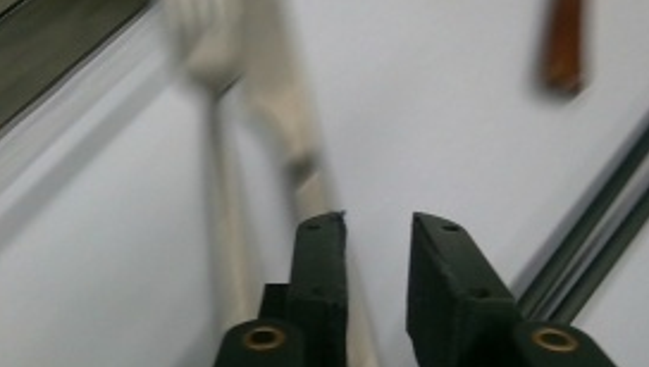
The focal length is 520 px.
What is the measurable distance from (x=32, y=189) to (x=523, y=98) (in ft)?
0.540

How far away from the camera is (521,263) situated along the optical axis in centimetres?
14.9

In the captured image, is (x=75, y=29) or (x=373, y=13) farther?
(x=373, y=13)

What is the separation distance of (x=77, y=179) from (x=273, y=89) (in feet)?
0.228

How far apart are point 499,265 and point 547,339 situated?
0.082 metres

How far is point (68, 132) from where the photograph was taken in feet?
0.576

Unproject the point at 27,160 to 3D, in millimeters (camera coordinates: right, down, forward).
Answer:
(-97, -7, 170)

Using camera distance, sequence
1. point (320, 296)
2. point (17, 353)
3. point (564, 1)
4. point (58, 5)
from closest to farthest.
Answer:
point (320, 296), point (17, 353), point (58, 5), point (564, 1)

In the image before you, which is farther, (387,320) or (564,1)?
(564,1)

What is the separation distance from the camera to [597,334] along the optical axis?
138 mm

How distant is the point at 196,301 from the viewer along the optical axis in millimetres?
145

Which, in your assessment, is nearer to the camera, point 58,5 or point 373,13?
point 58,5

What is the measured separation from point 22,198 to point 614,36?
0.213 meters

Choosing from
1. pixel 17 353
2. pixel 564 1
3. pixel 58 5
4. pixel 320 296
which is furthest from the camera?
pixel 564 1

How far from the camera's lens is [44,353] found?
0.138 meters

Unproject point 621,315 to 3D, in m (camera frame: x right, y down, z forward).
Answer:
(0.083, 0.037, 0.140)

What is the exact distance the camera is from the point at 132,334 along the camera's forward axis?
0.140 meters

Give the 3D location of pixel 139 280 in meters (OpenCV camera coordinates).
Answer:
(-0.053, 0.028, 0.149)

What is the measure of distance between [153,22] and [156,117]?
0.044m

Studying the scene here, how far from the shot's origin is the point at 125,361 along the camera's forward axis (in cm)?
13.7

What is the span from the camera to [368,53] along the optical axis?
19.1 cm

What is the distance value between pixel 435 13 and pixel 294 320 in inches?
6.23

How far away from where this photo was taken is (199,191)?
163 millimetres
